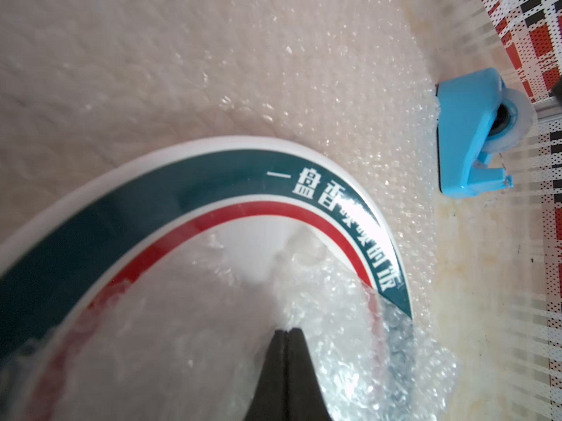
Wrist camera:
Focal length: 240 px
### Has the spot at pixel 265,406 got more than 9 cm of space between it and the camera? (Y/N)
N

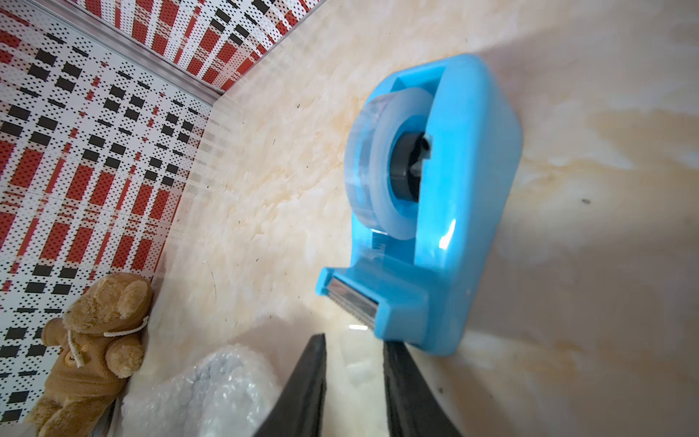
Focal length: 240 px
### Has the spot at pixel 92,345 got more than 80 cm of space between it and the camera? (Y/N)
N

